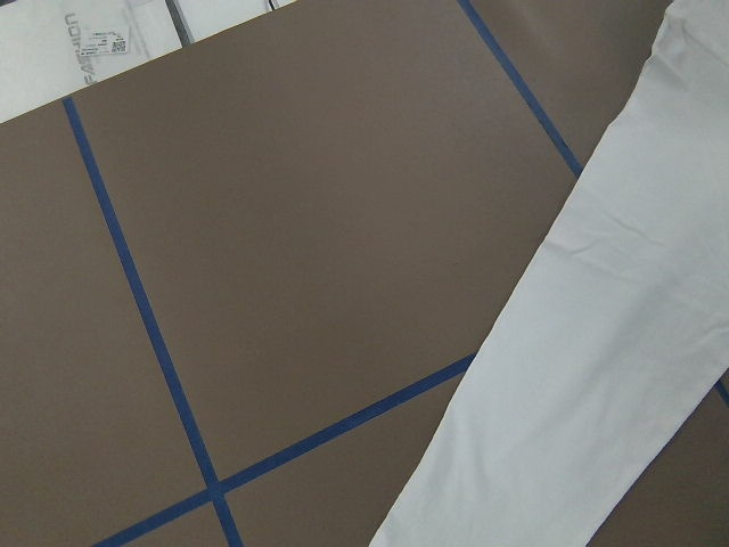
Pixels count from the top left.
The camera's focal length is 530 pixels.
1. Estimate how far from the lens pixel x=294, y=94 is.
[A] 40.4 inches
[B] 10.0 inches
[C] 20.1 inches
[C]
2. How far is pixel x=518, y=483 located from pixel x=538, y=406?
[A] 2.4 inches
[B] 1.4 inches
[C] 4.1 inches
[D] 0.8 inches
[A]
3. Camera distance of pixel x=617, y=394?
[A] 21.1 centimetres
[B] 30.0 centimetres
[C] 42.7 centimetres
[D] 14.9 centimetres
[C]
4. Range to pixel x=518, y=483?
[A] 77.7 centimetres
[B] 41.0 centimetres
[B]
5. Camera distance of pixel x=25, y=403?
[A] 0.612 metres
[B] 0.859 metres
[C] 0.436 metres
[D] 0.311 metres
[C]
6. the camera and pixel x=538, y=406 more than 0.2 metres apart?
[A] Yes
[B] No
[A]
